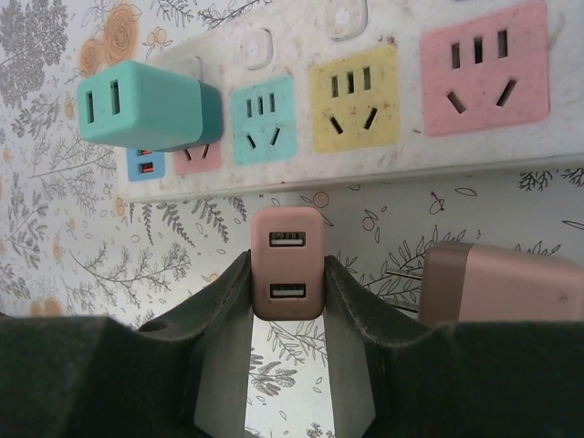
- If the image were flipped horizontally, which would be further left, the teal plug at x=142, y=106 or the power strip?
- the power strip
- Would the teal plug at x=142, y=106 appear on the right or left if this photo were shown unmirrored?
- left
